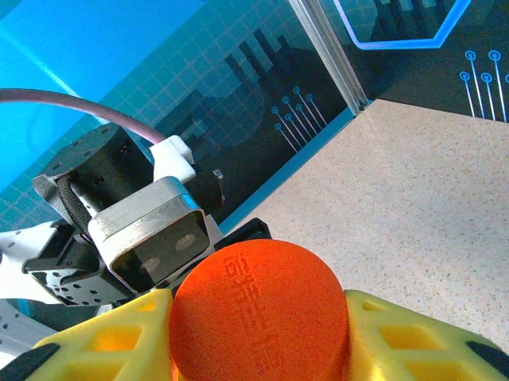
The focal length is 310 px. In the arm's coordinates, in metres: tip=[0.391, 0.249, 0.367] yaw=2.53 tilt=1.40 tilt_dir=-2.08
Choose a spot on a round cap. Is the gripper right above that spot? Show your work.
Round cap: at (258, 317)
Going straight down, the gripper lands at: (260, 309)
Offset right in the image ≈ 0.007 m
Offset up in the image ≈ -0.010 m
Image right, in the arm's axes = (cos(yaw), sin(yaw)) = (cos(2.53), sin(2.53)) = (-0.819, 0.574)
Image up, in the arm's axes = (-sin(yaw), cos(yaw)) = (-0.574, -0.819)
Move = offset right × image right + offset up × image up = 0.007 × (-0.819, 0.574) + (-0.010) × (-0.574, -0.819) = (0.000, 0.012) m
New position = tip + move = (0.391, 0.249) + (0.000, 0.012) = (0.391, 0.261) m
Distance to move = √(0.000² + 0.012²) = 0.012 m
Lined up (within 0.02 m)? 0.012 < 0.02, so yes
